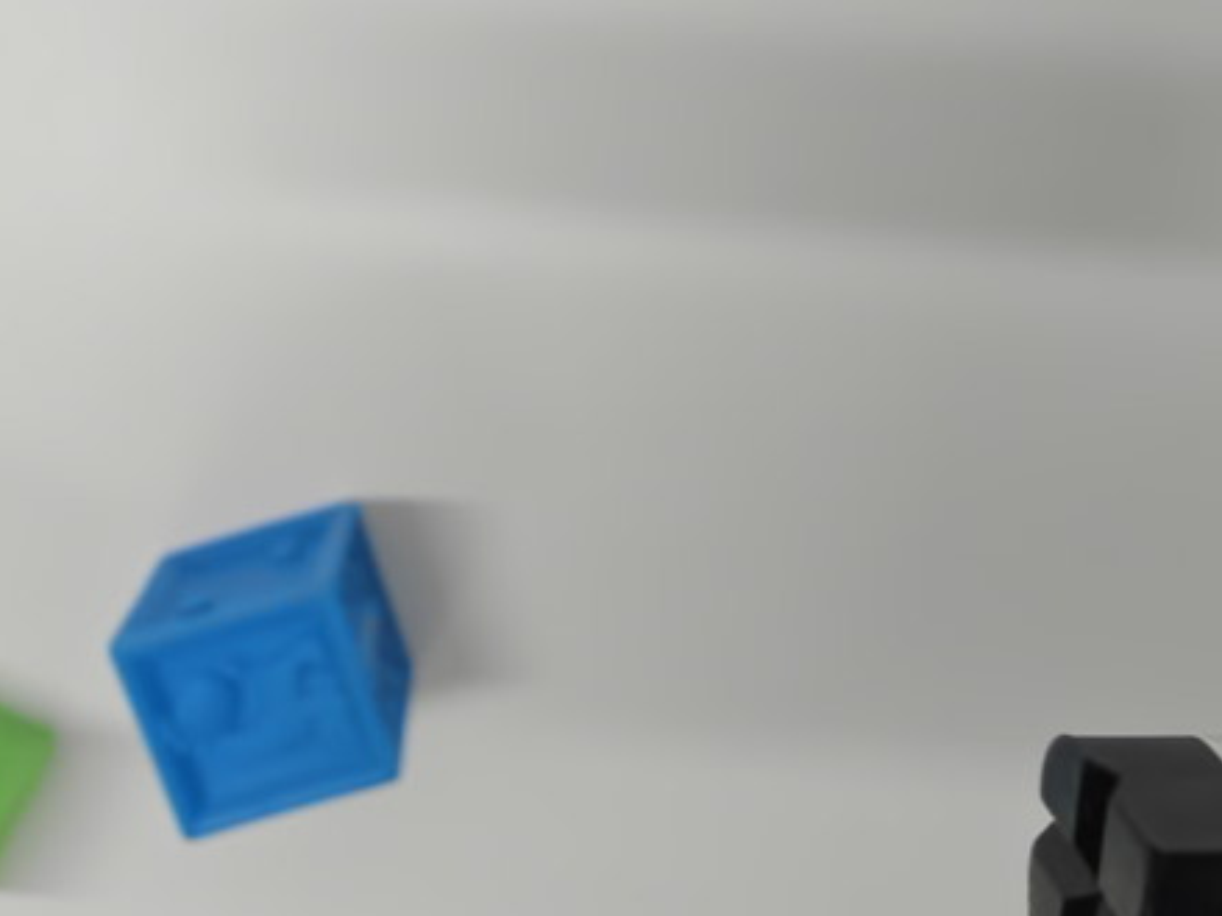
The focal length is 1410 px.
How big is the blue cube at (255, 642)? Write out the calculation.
Physical size ≈ 7.2 cm
Opposite edges: (224, 537), (304, 804)
Size in the image = √((304 − 224)² + (804 − 537)²) = 279 px
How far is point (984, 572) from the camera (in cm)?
37.5
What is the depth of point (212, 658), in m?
0.322
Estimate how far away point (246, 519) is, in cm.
36.8
